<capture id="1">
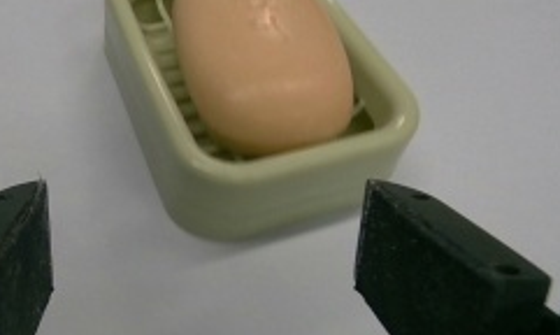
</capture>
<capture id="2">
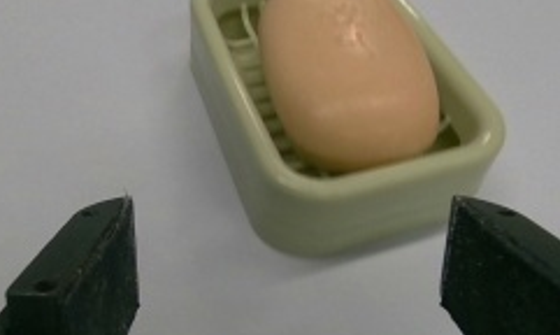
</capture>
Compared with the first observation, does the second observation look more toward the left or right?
Left.
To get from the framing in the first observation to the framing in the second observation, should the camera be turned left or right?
Left.
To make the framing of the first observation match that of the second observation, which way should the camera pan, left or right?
Left.
